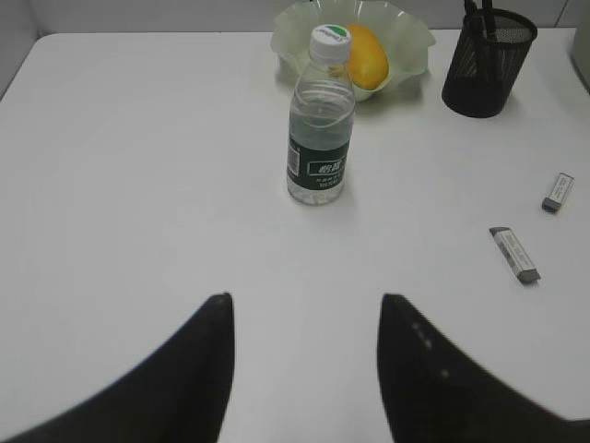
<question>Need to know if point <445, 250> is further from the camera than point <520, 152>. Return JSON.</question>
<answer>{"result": false}</answer>
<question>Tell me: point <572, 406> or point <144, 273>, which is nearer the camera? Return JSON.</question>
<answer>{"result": "point <572, 406>"}</answer>
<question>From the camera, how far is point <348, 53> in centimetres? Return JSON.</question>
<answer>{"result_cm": 35.7}</answer>
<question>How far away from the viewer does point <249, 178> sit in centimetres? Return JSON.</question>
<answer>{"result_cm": 48.1}</answer>
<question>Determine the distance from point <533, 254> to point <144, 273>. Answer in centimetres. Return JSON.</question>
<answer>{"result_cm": 35.8}</answer>
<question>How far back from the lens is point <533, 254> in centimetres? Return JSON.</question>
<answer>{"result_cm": 43.1}</answer>
